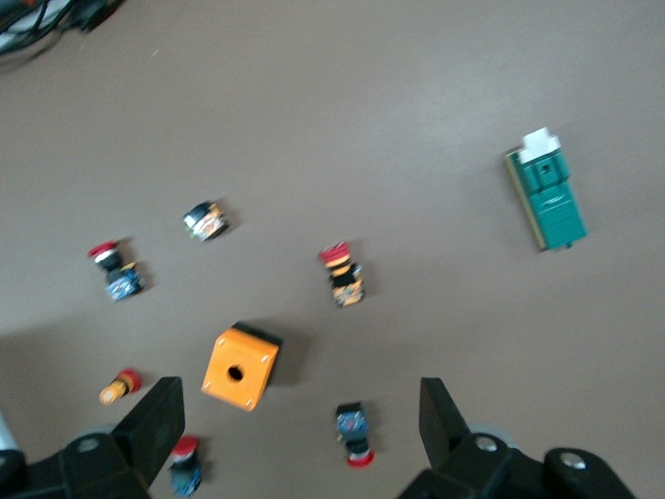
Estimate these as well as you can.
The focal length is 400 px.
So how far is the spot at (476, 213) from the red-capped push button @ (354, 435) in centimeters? 32.5cm
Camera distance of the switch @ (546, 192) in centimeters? The depth is 44.4cm.
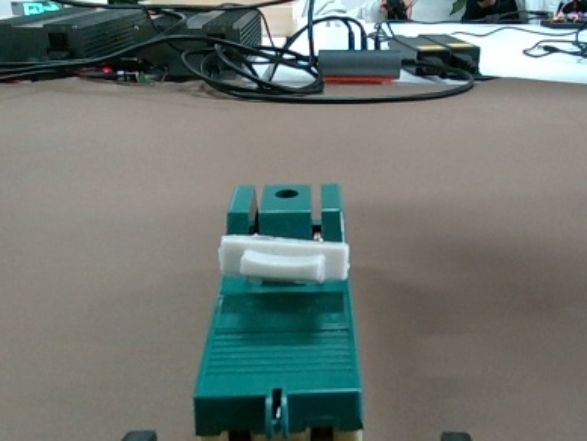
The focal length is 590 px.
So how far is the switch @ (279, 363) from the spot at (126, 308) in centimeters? 10.5cm
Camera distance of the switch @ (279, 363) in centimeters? The depth is 15.7cm.
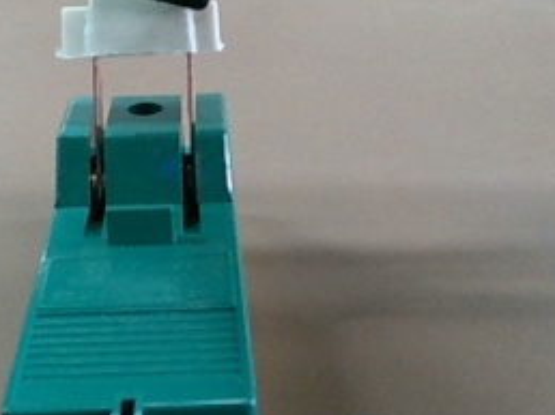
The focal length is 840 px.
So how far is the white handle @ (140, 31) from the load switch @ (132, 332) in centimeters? 7.7cm
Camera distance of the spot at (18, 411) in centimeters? The depth is 13.8cm.
